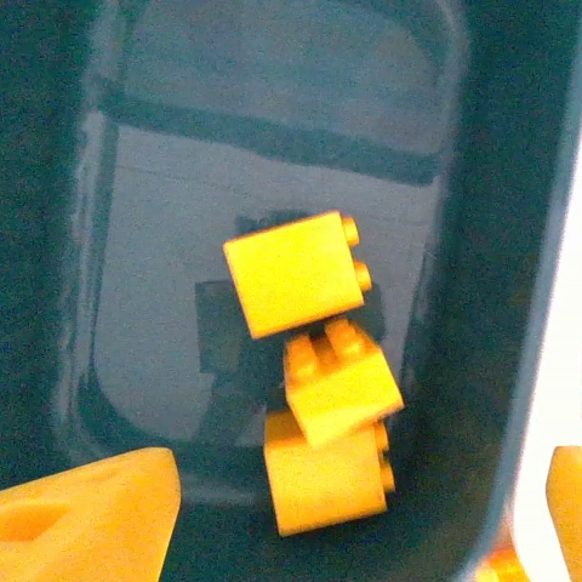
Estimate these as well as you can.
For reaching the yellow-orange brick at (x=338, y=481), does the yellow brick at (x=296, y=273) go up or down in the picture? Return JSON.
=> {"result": "down"}
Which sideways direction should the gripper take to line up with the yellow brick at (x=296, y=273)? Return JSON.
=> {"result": "left"}
